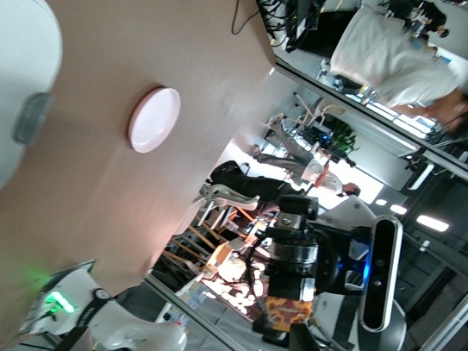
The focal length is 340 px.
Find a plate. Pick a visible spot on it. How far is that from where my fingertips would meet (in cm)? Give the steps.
Where the fingertips would meet: pixel (192, 331), depth ~ 16.4 cm
Plate: pixel (154, 117), depth ~ 87.3 cm
Ahead = object depth - fingertip depth = 87.3 - 16.4 = 70.9 cm
Right of the fingertips ~ -14.4 cm
Down from the fingertips ~ -29.2 cm
Straight-line distance = sqrt(ahead**2 + right**2 + down**2) = sqrt(70.9**2 + (-14.4)**2 + (-29.2)**2) = 78.0 cm
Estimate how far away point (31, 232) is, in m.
0.733
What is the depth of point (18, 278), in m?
0.794
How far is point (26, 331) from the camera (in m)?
0.967
